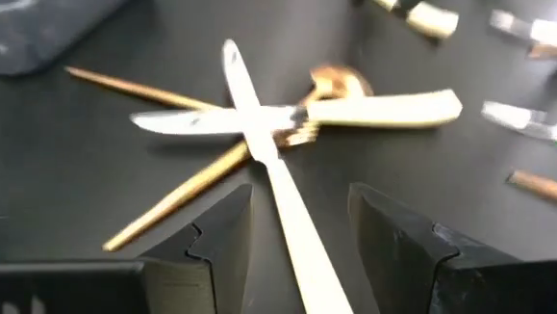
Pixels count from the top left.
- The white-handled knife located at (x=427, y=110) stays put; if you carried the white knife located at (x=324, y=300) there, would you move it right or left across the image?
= right
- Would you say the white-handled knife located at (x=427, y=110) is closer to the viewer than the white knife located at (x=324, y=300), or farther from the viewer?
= farther
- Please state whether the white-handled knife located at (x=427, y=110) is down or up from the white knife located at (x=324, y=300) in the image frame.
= up
